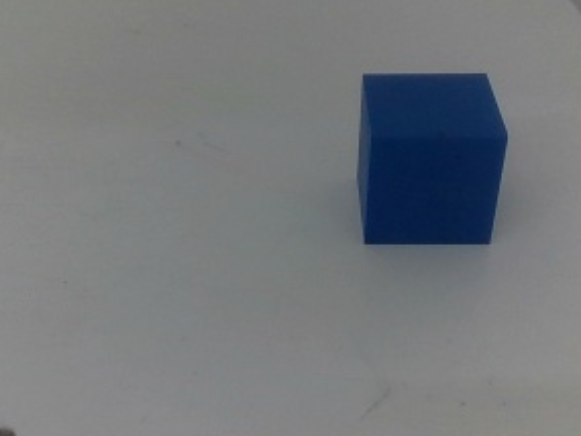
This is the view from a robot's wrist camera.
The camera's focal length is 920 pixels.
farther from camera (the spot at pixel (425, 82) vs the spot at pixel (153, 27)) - The spot at pixel (153, 27).
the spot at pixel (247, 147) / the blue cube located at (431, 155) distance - 11 centimeters.
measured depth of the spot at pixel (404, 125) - 35 centimeters.
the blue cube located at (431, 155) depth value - 35 centimeters.
